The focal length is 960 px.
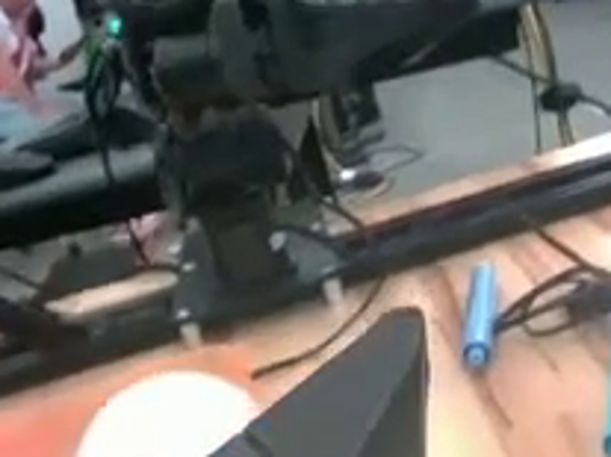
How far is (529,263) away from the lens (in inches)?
26.29

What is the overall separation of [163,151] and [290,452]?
0.651 meters

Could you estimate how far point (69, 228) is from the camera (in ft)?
3.590

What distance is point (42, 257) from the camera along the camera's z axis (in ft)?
3.732

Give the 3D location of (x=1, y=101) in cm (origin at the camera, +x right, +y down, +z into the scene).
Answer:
(-119.6, -51.5, 408.7)

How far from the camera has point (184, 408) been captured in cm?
28.9

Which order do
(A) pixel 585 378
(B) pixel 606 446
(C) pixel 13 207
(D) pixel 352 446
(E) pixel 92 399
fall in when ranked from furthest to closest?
(C) pixel 13 207, (E) pixel 92 399, (A) pixel 585 378, (B) pixel 606 446, (D) pixel 352 446

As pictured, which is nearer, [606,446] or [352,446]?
[352,446]

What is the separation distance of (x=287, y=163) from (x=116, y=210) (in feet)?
1.319

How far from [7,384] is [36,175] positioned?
430 millimetres

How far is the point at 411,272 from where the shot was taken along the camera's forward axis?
2.379 ft

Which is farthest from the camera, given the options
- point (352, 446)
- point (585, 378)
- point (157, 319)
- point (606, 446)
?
point (157, 319)

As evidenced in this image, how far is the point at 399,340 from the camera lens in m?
0.095

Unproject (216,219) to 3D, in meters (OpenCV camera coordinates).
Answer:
(-0.063, -0.007, 0.734)

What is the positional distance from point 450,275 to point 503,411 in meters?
0.203

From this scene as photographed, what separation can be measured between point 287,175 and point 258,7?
236 mm

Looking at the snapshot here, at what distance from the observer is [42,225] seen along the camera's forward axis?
1.094 metres

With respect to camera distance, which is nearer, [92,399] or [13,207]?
[92,399]

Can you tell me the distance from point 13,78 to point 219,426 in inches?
157.91

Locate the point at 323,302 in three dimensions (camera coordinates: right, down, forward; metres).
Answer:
(0.015, 0.054, 0.717)

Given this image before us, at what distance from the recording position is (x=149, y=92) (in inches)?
26.39

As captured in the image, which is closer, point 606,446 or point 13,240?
point 606,446

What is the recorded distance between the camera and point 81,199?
1.080 m
